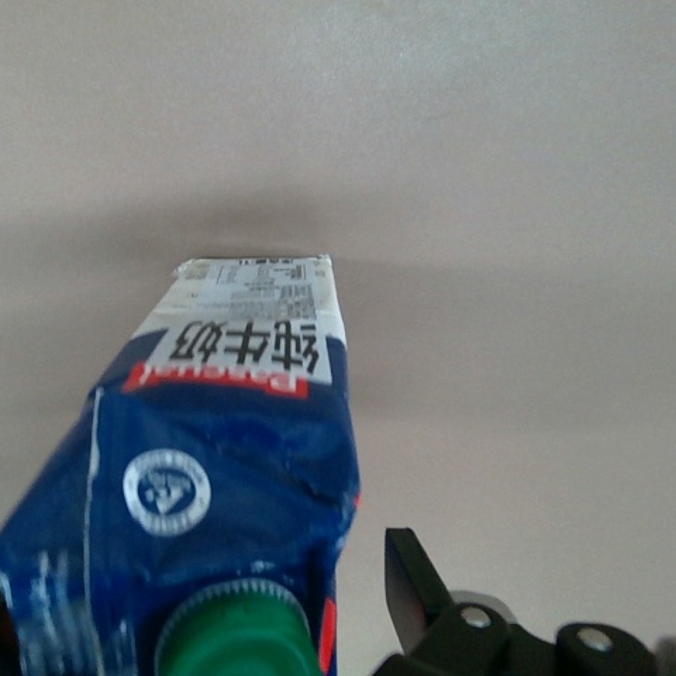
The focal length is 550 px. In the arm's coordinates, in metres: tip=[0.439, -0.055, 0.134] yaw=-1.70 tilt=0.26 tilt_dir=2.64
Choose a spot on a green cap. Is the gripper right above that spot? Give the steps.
Green cap: pixel (237, 627)
Going straight down, the gripper lands at: (261, 363)
Gap right in the image ~ 0.011 m, ignoring height (the point only appears left of the landing spot because of the viewpoint)
Gap up in the image ~ 0.031 m, ignoring height (the point only appears below the landing spot because of the viewpoint)
Image right, in the arm's axes = (cos(yaw), sin(yaw)) = (cos(-1.70), sin(-1.70)) = (-0.129, -0.992)
Image up, in the arm's axes = (-sin(yaw), cos(yaw)) = (0.992, -0.129)
Move = gap right * image right + gap up * image up = 0.011 * (-0.129, -0.992) + 0.031 * (0.992, -0.129) = (0.029, -0.015) m
Goal = tip + move = (0.439, -0.055) + (0.029, -0.015) = (0.468, -0.070) m
Distance to move = sqrt(0.029**2 + (-0.015)**2) = 0.033 m
Lined up (within 0.02 m)? 0.033 >= 0.02, so no
